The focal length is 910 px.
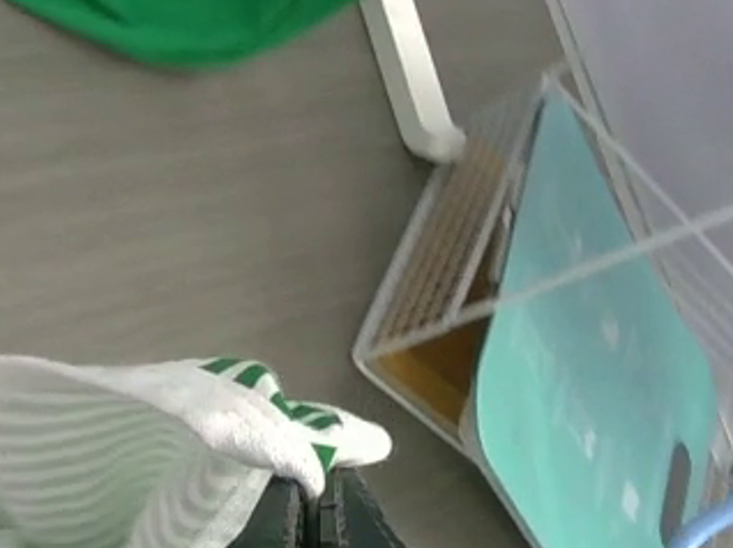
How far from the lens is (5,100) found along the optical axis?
17.05 inches

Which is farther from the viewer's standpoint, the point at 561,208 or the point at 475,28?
the point at 475,28

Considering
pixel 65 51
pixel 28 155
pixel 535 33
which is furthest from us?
pixel 535 33

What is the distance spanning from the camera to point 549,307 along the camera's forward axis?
1.649 feet

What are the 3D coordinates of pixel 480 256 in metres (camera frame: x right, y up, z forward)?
(0.058, 0.008, 0.470)

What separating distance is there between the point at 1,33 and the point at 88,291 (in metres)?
0.132

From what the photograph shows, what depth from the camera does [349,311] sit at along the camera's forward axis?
521 mm

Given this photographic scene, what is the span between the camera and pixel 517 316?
0.453 metres

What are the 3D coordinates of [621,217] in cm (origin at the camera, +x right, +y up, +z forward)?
(17.2, 3.7, 62.4)

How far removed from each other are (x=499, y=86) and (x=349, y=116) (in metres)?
0.152

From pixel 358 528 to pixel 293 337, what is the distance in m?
0.384

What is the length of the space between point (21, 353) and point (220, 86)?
19.4 centimetres

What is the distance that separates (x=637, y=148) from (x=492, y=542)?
0.383m

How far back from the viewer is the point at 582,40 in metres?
0.764

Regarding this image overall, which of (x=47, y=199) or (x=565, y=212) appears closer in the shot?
(x=47, y=199)

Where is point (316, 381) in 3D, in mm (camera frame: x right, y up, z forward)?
(-27, -59, 492)

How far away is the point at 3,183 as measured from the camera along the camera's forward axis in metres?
0.419

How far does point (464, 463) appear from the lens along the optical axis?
53.8cm

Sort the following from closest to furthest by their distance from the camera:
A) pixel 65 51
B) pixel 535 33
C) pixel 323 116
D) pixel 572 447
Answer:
pixel 65 51, pixel 572 447, pixel 323 116, pixel 535 33

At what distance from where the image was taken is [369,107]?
58.3cm

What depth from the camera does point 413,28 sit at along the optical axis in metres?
0.601

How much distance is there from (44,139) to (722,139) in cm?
51.4
